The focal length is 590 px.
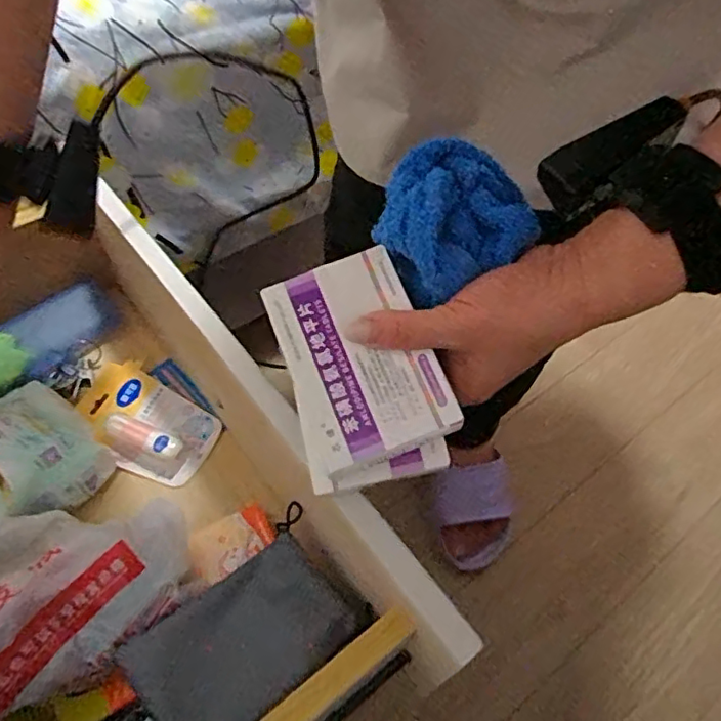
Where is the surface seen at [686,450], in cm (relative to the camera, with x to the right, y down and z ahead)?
(46.3, 12.7, 83.7)

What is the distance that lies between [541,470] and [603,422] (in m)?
0.127

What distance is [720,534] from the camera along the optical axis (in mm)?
773

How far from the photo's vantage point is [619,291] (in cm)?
26.5

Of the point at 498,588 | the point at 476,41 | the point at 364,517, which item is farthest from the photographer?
the point at 498,588

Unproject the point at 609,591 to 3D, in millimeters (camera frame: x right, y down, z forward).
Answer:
(305, 282, 721)

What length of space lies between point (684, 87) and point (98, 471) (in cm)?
47.9

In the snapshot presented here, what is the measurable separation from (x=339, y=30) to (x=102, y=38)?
0.734 feet

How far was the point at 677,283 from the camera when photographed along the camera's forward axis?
0.857ft

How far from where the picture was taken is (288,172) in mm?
686

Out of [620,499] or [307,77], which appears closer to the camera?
[307,77]

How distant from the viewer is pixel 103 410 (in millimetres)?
474

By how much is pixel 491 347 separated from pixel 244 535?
22.9cm

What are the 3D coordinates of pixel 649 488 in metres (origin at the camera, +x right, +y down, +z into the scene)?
(0.393, 0.173, 0.801)

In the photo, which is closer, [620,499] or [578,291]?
[578,291]

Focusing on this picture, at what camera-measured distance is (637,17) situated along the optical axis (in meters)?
0.375

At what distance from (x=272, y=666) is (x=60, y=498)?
7.44 inches

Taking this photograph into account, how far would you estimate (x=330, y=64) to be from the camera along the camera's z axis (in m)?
0.435

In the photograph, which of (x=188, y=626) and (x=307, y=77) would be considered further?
(x=307, y=77)

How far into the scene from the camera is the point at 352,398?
29.7 centimetres

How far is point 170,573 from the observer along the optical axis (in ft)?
1.159

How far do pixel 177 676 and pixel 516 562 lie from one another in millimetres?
516

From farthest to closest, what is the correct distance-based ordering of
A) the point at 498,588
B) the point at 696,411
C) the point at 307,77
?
the point at 696,411
the point at 498,588
the point at 307,77
